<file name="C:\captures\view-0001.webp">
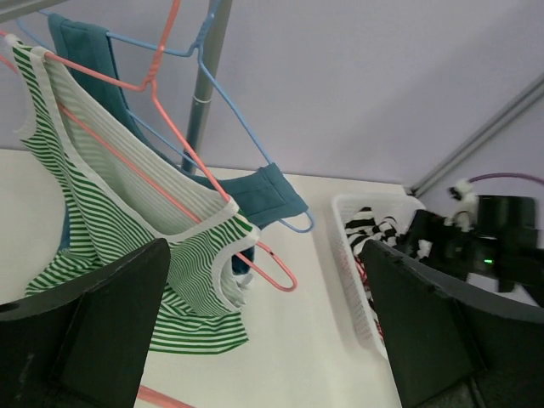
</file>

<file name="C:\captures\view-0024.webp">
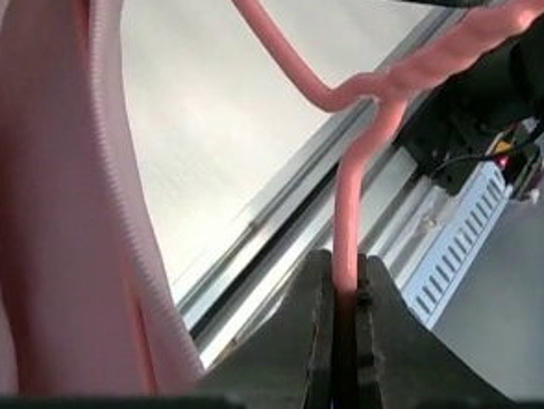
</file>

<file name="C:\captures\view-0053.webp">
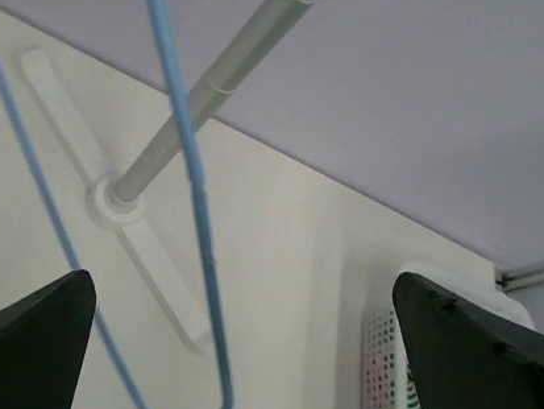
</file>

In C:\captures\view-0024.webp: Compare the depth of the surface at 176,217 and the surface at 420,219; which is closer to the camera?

The surface at 176,217.

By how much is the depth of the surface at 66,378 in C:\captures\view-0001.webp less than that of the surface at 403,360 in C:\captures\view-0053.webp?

49.5 centimetres.

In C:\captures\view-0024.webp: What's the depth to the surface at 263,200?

About 48.7 centimetres.

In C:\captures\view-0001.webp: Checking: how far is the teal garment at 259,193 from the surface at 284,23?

About 30.9 centimetres.

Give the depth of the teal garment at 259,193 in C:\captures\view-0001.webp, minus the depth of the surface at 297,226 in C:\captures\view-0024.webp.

-13.0 centimetres.

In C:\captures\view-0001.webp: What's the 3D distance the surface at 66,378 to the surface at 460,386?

About 9.2 centimetres.

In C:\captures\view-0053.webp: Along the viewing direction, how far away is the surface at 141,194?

About 55.3 centimetres.

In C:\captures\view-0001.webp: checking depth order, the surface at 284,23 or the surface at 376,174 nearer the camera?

The surface at 284,23.

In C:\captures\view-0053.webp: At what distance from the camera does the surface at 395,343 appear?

About 57.5 centimetres.

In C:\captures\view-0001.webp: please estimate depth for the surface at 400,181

About 97.7 centimetres.

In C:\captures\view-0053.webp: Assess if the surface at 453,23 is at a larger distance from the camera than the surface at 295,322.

No.

